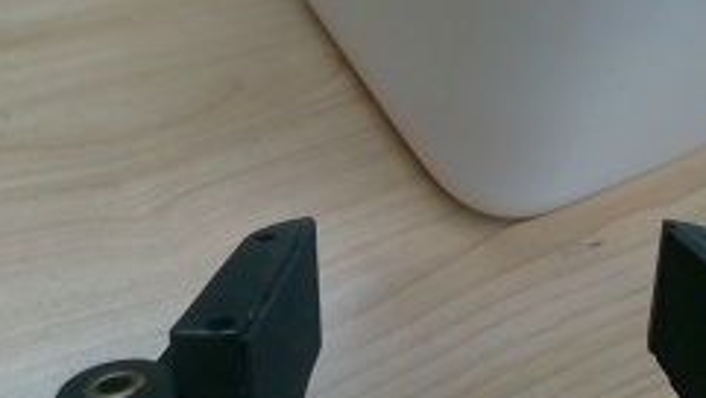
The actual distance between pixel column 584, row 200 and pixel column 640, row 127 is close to 45 millimetres.
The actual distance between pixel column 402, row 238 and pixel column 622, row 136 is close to 78 millimetres.
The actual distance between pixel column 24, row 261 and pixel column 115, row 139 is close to 50 millimetres.
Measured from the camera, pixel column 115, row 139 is 224 millimetres away.
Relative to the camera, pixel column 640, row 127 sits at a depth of 194 millimetres.
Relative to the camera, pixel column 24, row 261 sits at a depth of 195 millimetres.
